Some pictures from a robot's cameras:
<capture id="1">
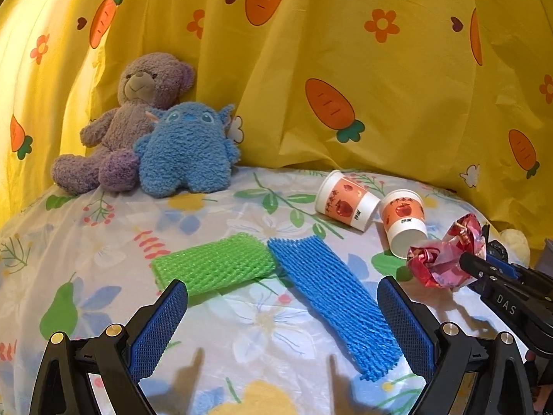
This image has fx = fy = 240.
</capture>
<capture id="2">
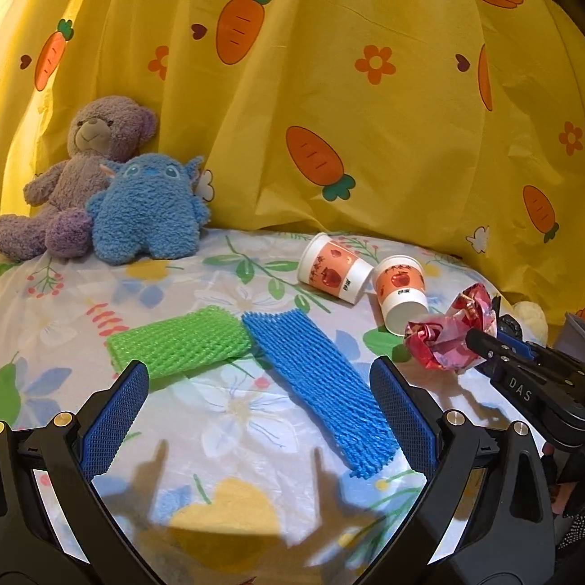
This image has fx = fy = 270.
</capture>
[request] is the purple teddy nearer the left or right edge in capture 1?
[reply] left
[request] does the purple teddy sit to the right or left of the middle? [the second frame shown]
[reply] left
